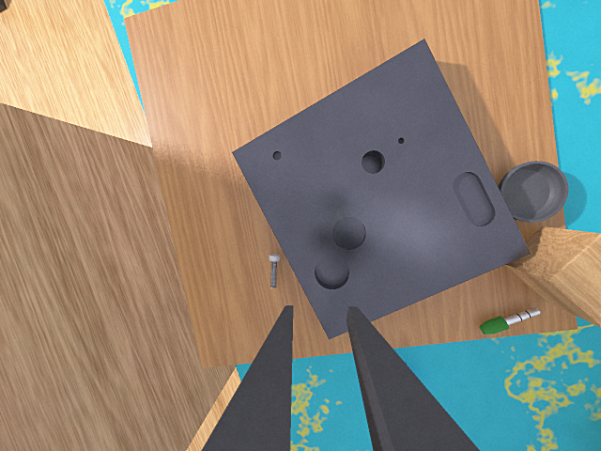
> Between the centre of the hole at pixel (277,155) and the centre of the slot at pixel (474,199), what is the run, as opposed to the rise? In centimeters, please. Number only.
16.7
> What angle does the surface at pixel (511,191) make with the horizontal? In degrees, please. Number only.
0
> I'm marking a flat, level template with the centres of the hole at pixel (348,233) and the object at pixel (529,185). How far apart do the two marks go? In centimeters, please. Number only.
15.7
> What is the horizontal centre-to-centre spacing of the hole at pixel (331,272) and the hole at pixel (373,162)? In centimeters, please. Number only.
10.2
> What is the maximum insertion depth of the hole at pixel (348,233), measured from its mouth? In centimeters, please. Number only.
0.6
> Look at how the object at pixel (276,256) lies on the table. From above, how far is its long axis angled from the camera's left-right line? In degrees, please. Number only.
87
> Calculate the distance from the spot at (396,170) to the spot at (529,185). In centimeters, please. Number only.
12.1
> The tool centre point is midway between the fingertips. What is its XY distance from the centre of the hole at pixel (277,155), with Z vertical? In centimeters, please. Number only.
9.3
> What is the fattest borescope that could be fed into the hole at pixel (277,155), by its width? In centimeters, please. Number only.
0.8
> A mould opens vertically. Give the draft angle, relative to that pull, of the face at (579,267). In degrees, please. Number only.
90
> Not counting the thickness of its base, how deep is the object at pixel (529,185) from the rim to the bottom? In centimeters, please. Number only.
1.1
